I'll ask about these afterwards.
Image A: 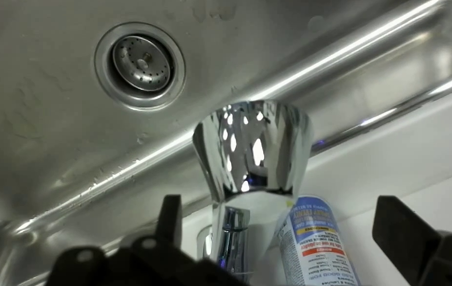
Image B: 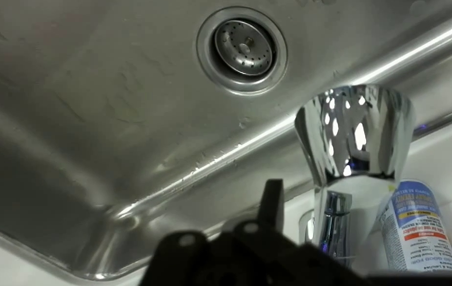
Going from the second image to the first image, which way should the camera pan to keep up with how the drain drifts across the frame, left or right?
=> left
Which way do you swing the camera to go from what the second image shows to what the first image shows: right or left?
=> right
